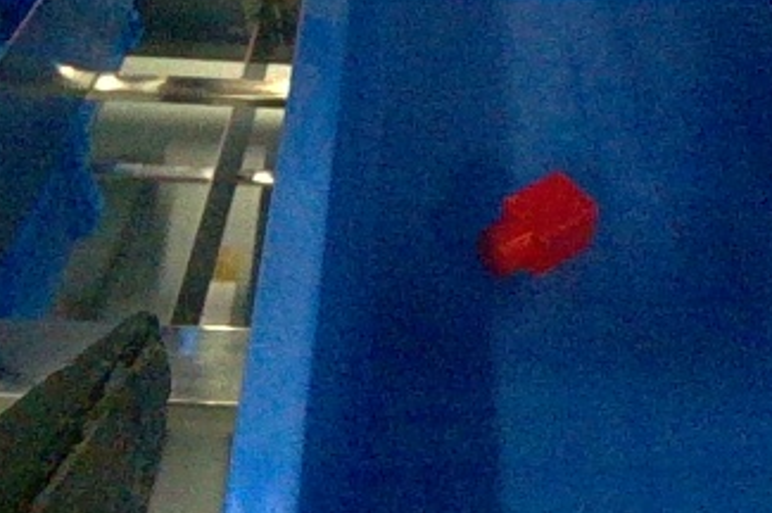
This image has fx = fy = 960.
Query: What's the distance from the claw tips to the red block at (542, 219), in centimeters? Format: JSON
Result: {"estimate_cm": 36.7}
